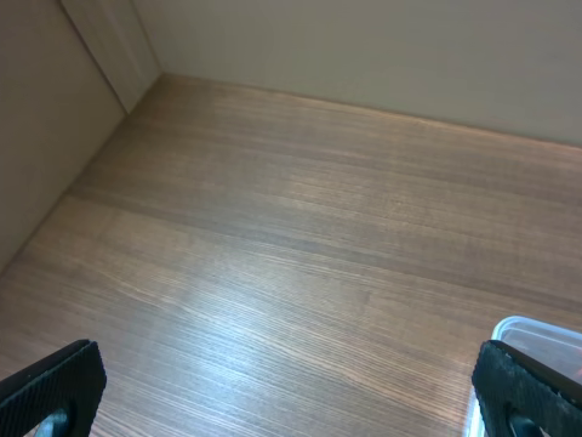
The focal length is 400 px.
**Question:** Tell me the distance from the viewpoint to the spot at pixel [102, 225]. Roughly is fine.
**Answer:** Along the camera's viewing axis, the spot at pixel [102, 225] is 541 mm out.

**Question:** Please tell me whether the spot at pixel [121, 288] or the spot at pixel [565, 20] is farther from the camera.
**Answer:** Given the spot at pixel [121, 288] and the spot at pixel [565, 20], the farther one from the lens is the spot at pixel [121, 288].

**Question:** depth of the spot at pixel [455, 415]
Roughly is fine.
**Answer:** The distance between the camera and the spot at pixel [455, 415] comes out to 365 mm.

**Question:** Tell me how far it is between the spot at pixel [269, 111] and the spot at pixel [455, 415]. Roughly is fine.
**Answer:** Going straight from the spot at pixel [269, 111] to the spot at pixel [455, 415] covers 471 mm.

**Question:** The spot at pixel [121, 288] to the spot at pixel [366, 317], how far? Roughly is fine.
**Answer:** A straight line from the spot at pixel [121, 288] to the spot at pixel [366, 317] would be 297 mm long.

